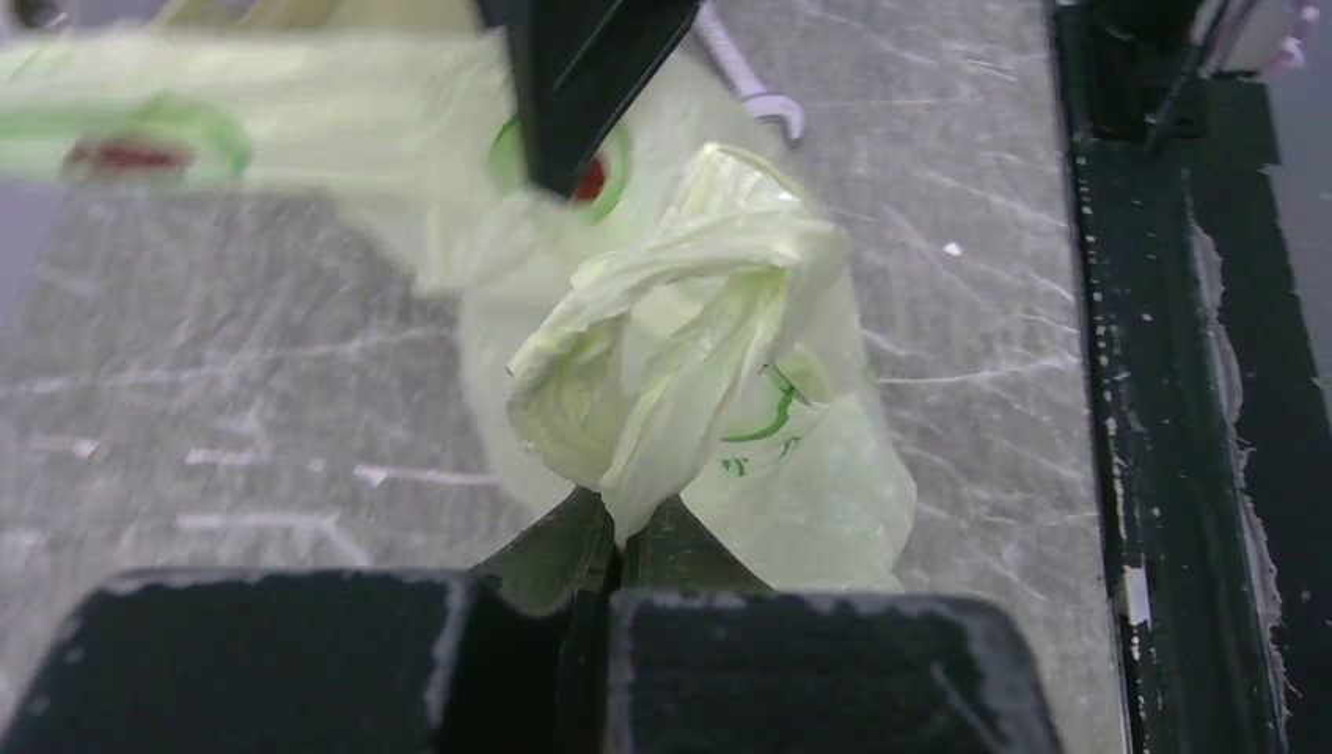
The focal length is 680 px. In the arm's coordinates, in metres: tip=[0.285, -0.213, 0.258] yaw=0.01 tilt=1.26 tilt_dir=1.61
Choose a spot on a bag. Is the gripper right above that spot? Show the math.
Bag: pixel (677, 391)
Where the gripper would land: (636, 460)
Gap right in the image ≈ 0.013 m
Gap up in the image ≈ 0.000 m
Image right, in the arm's axes = (cos(yaw), sin(yaw)) = (cos(0.01), sin(0.01)) = (1.000, 0.010)
Image up, in the arm's axes = (-sin(yaw), cos(yaw)) = (-0.010, 1.000)
Move = gap right × image right + gap up × image up = 0.013 × (1.000, 0.010) + 0.000 × (-0.010, 1.000) = (0.013, 0.000) m
Target = tip + move = (0.285, -0.213) + (0.013, 0.000) = (0.298, -0.213) m
Length of the move = √(0.013² + 0.000²) = 0.013 m
Lined up (within 0.02 m)? 0.013 < 0.02, so yes
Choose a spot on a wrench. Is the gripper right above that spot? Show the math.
Wrench: pixel (770, 106)
Where the gripper would land: (636, 460)
Gap right in the image ≈ 0.054 m
Gap up in the image ≈ 0.313 m
Image right, in the arm's axes = (cos(yaw), sin(yaw)) = (cos(0.01), sin(0.01)) = (1.000, 0.010)
Image up, in the arm's axes = (-sin(yaw), cos(yaw)) = (-0.010, 1.000)
Move = gap right × image right + gap up × image up = 0.054 × (1.000, 0.010) + 0.313 × (-0.010, 1.000) = (0.051, 0.314) m
Target = tip + move = (0.285, -0.213) + (0.051, 0.314) = (0.336, 0.101) m
Length of the move = √(0.051² + 0.314²) = 0.318 m
Lined up (within 0.02 m)? 0.318 ≥ 0.02, so no
